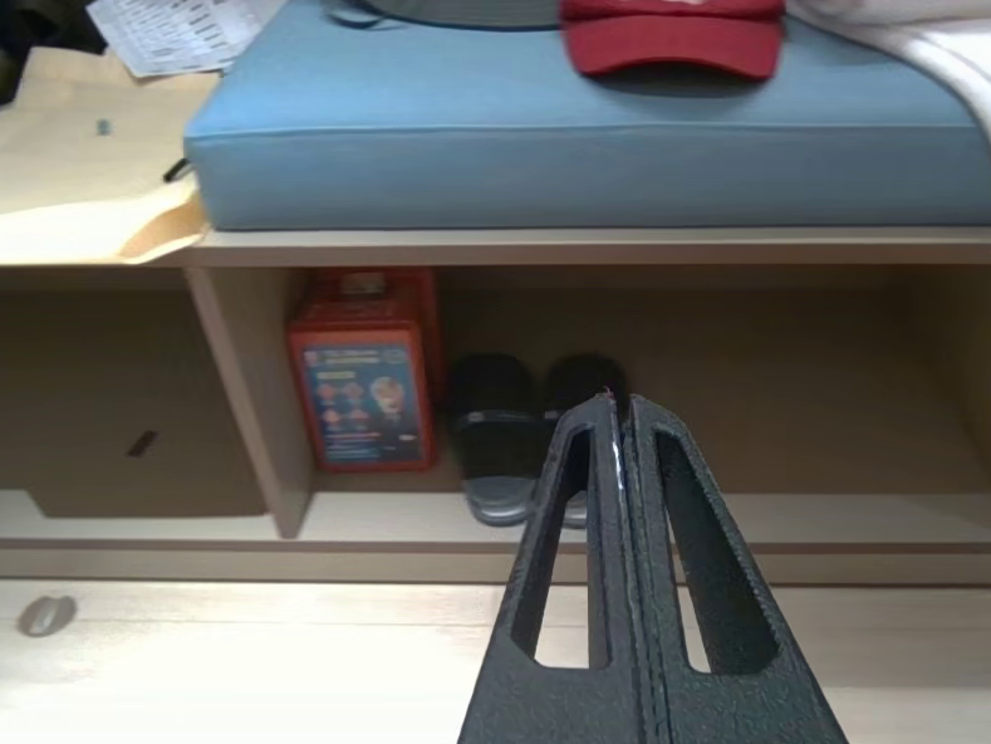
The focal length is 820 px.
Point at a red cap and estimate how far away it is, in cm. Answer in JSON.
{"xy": [665, 39], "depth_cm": 61.5}
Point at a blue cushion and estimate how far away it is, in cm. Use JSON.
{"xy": [391, 127], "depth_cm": 61.1}
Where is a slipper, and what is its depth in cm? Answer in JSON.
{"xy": [498, 429], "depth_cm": 95.7}
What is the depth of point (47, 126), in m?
0.819
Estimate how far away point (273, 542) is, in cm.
88.8
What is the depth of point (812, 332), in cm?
113.6
